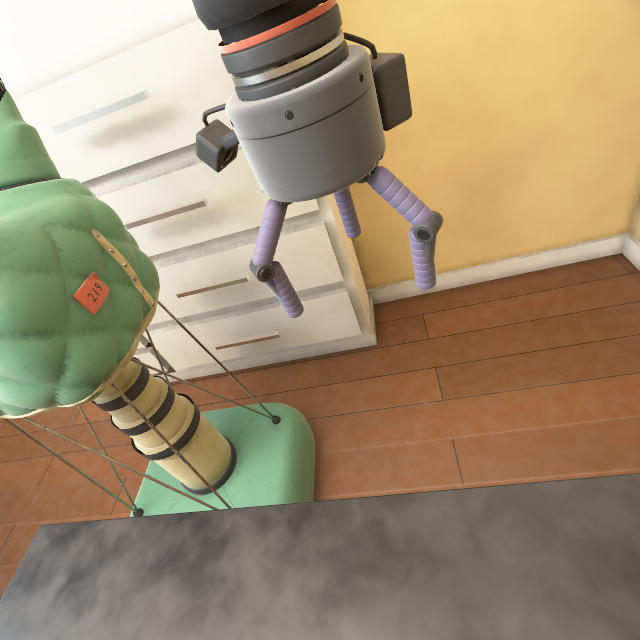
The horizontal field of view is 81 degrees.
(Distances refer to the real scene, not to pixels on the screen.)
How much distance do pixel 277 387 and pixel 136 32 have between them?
1.165 meters

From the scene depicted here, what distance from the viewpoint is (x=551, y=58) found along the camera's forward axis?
105.8cm

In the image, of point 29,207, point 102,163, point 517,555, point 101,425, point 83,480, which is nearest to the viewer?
point 517,555

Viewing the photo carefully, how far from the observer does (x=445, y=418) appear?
1.206 m

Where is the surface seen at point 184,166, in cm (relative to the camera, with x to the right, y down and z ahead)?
(-37.4, -42.3, 103.6)

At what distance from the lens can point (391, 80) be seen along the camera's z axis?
8.45 inches

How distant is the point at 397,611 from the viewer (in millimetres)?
292

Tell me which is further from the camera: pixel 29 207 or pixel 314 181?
pixel 29 207

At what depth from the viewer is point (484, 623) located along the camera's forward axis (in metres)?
0.272

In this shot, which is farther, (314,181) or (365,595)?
(365,595)

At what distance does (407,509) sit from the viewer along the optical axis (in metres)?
0.342

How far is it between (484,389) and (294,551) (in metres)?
1.053

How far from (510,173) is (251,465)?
1265mm

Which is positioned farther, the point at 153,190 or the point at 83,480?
the point at 83,480

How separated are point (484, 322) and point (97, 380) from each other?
4.226 ft

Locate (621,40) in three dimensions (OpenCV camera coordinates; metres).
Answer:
(0.822, -0.762, 1.025)

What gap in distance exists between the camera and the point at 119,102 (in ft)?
2.813

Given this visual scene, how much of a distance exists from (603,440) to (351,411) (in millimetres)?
729

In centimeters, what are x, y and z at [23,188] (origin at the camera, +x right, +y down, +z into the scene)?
(-47.2, -20.9, 59.8)

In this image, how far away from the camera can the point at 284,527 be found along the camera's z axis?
1.195 feet

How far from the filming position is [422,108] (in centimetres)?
115.6

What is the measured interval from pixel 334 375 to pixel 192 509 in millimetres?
672

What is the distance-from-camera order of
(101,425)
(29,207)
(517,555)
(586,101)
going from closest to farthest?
(517,555)
(29,207)
(586,101)
(101,425)
